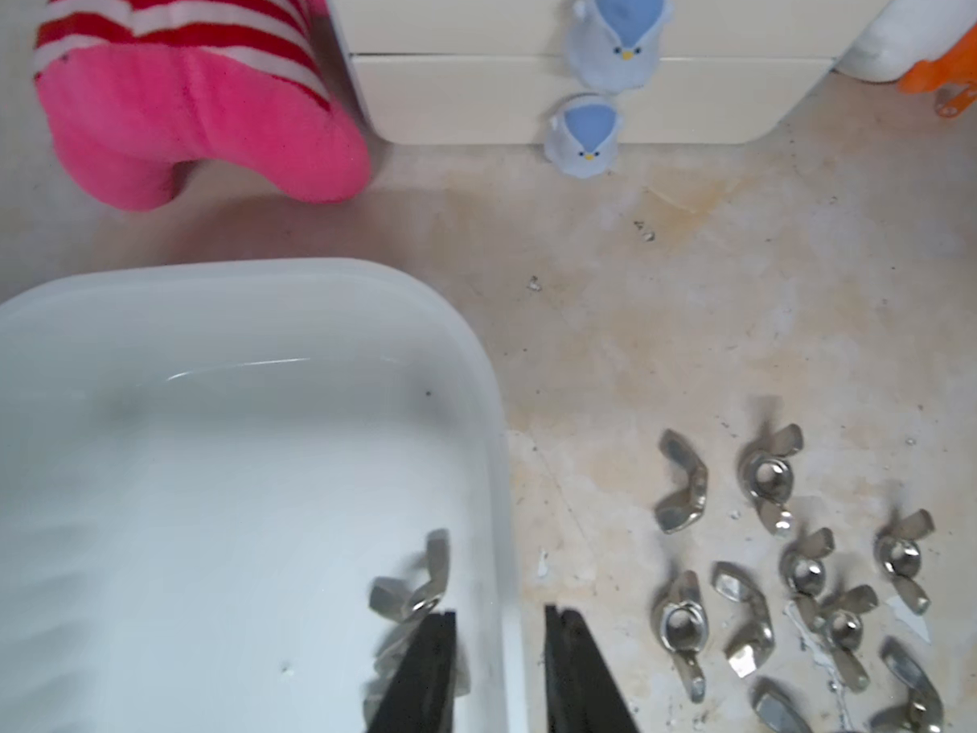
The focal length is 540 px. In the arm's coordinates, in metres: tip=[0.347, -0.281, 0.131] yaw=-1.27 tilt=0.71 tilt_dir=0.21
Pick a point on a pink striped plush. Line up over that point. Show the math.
Pink striped plush: at (182, 72)
Spot straight below the gripper: (492, 548)
Error right in the picture ≈ -0.097 m
Error up in the picture ≈ 0.136 m
Picture right, in the arm's axes = (cos(yaw), sin(yaw)) = (cos(-1.27), sin(-1.27)) = (0.296, -0.955)
Picture up, in the arm's axes = (-sin(yaw), cos(yaw)) = (0.955, 0.296)
Move = error right · picture right + error up · picture up = -0.097 · (0.296, -0.955) + 0.136 · (0.955, 0.296) = (0.101, 0.133) m
Goal = tip + move = (0.347, -0.281) + (0.101, 0.133) = (0.448, -0.148) m
Distance to move = √(0.101² + 0.133²) = 0.167 m
Lined up before the move (within 0.02 m)? 0.167 ≥ 0.02, so no
